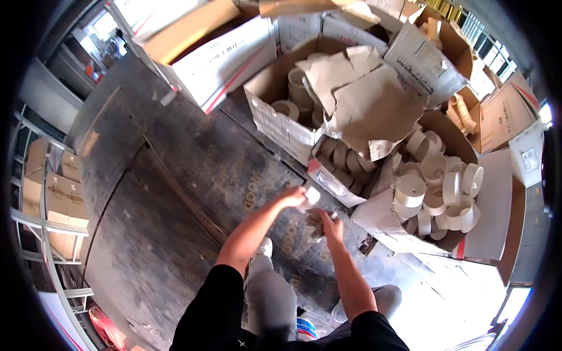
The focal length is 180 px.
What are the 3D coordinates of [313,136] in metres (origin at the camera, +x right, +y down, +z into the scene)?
(0.106, -0.118, 0.577)

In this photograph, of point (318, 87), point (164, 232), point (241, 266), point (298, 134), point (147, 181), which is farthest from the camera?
point (147, 181)

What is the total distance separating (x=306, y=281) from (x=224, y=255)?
1.831 ft

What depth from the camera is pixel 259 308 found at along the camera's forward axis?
325 mm

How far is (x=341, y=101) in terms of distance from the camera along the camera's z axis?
55.2 centimetres

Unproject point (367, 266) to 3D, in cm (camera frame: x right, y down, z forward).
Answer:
(42.4, 46.8, 72.8)

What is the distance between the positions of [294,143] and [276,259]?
543 mm

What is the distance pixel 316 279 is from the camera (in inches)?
28.93

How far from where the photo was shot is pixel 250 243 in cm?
40.4

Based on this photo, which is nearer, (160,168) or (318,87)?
(318,87)

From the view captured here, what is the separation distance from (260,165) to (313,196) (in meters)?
0.362

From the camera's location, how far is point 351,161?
2.280 ft

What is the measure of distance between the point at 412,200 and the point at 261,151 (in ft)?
2.408

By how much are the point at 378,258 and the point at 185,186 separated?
1.099 meters

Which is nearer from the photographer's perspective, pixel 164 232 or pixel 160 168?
pixel 164 232

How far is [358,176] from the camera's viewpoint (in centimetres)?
70.4

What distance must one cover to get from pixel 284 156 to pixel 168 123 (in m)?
0.833

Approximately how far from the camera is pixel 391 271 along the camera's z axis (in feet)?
2.262

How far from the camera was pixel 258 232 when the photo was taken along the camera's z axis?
0.433 metres

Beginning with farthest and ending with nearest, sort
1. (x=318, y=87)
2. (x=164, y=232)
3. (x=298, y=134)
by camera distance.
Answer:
(x=164, y=232)
(x=298, y=134)
(x=318, y=87)

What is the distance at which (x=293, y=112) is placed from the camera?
2.767 feet

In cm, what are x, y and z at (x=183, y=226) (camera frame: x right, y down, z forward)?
(-53.2, 29.6, 84.2)

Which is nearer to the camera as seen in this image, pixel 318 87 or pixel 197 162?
pixel 318 87
